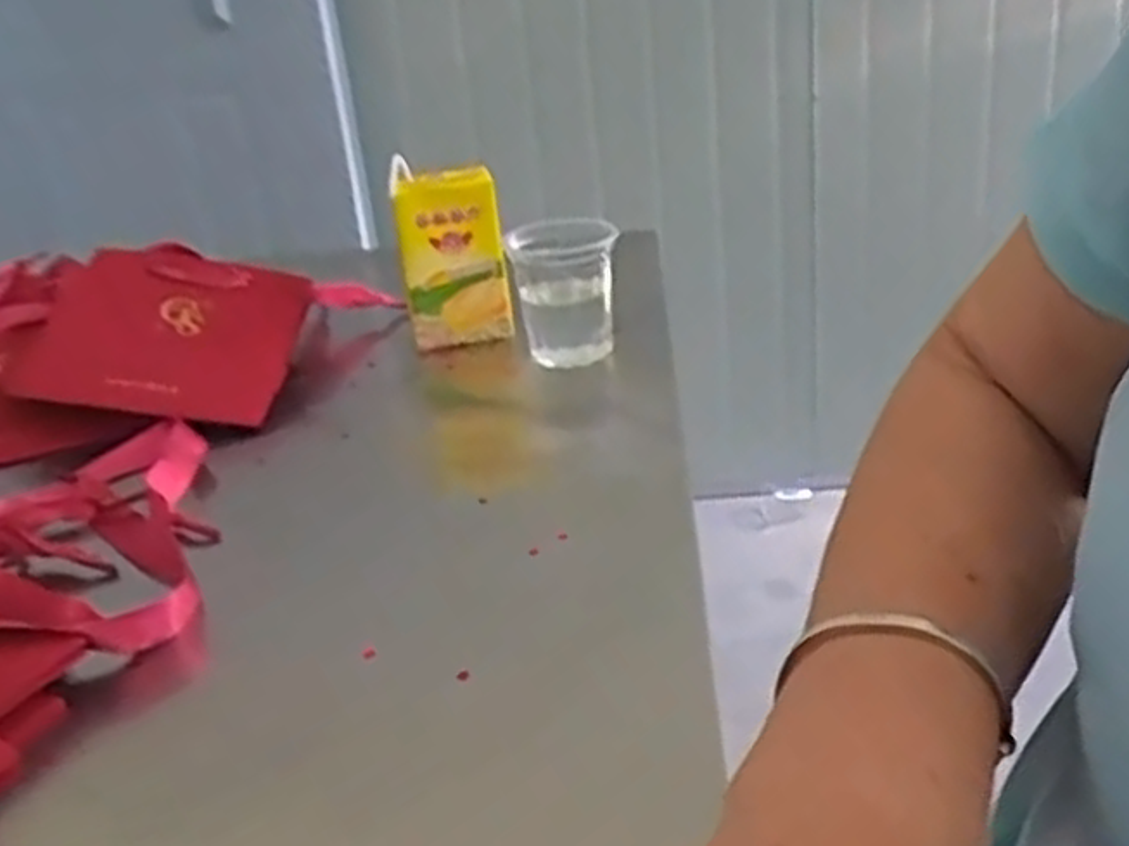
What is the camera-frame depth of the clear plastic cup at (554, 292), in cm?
70.5
